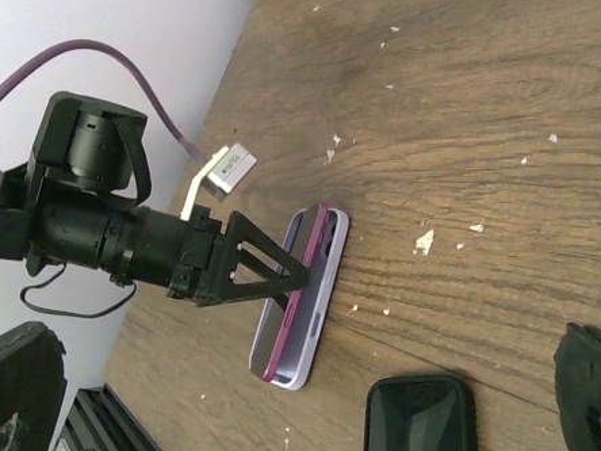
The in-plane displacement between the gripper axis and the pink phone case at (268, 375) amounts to 3.0 centimetres left and 26.1 centimetres down.
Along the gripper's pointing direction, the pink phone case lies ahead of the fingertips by 23.9 centimetres.
